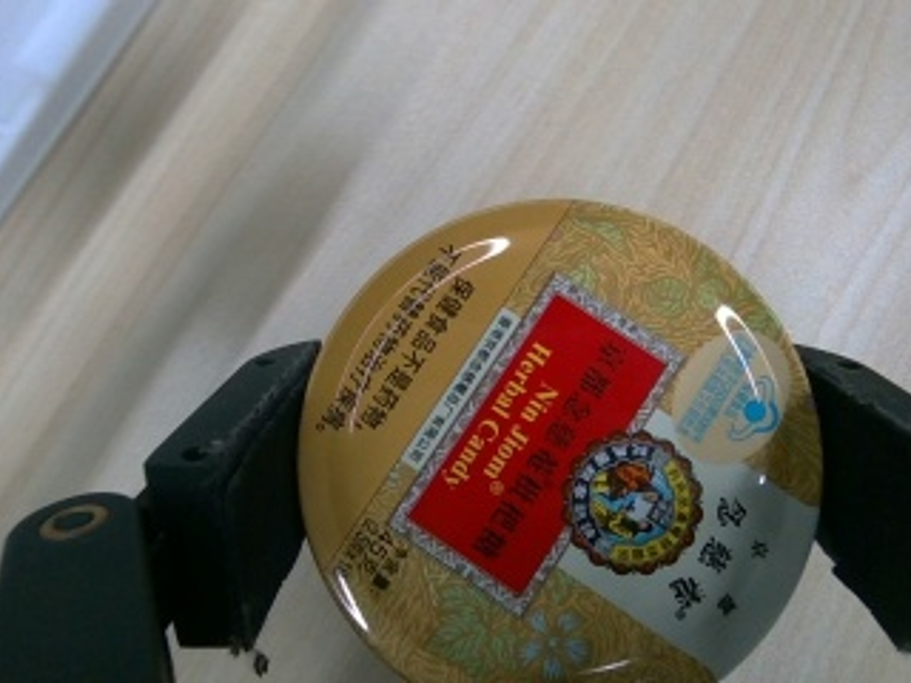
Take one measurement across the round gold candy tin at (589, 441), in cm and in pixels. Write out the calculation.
Physical span ≈ 6.6 cm
Edges: (303, 441), (818, 441)
Apparent span = 818 - 303 = 515 px
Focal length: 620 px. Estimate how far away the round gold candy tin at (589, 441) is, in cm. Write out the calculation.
Depth = focal length × physical span / apparent span = 620 × 6.6 / 515 = 7.9 cm
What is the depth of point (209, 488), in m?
0.064
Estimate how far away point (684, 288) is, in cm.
7.9
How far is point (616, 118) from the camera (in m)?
0.141
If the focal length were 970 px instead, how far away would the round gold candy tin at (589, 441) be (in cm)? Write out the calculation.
Depth = focal length × physical span / apparent span = 970 × 6.6 / 515 = 12.4 cm
